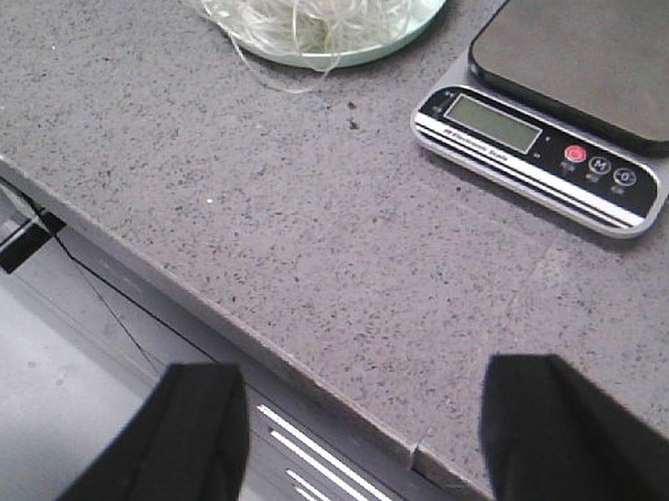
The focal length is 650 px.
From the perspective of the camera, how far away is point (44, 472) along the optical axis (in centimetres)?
116.4

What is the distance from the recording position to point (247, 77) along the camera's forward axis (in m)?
0.438

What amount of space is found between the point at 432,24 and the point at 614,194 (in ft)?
0.621

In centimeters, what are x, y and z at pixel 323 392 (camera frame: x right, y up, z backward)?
(-0.5, -7.0, -32.6)

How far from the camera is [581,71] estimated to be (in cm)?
38.0

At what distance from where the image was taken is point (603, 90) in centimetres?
37.2

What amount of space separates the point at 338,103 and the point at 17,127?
0.205 m

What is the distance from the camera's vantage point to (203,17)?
47.2cm

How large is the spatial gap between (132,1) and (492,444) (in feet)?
1.542

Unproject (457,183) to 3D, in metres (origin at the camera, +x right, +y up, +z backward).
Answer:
(0.073, 0.040, -0.384)

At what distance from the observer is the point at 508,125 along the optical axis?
0.377 meters

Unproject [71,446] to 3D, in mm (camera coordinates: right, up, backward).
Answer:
(-465, -347, -1186)

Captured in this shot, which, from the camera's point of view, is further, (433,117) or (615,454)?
(433,117)

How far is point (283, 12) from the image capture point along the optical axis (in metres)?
0.402

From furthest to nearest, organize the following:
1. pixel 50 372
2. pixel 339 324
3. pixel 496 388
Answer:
pixel 50 372, pixel 339 324, pixel 496 388

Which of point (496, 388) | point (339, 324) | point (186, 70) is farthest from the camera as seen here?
point (186, 70)

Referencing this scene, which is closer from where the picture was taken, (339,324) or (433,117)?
(339,324)

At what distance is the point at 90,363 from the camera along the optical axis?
1268 mm

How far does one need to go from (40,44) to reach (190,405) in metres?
0.443

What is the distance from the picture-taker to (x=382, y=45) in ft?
1.376

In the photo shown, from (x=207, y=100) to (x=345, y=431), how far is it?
227mm

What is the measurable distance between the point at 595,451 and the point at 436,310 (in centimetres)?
25.7

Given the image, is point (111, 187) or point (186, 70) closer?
point (111, 187)
